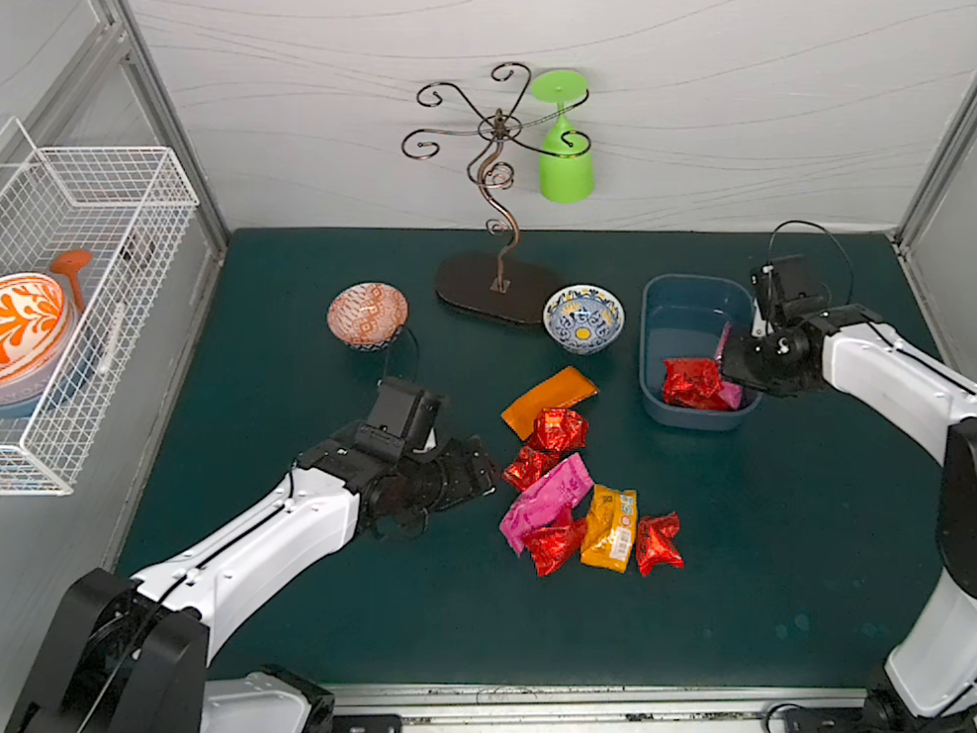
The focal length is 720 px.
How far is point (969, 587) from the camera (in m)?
0.521
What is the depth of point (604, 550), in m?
0.869
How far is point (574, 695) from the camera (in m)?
0.814
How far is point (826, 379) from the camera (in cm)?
68.4
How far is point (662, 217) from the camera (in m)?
1.239
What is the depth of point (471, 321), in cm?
112.5
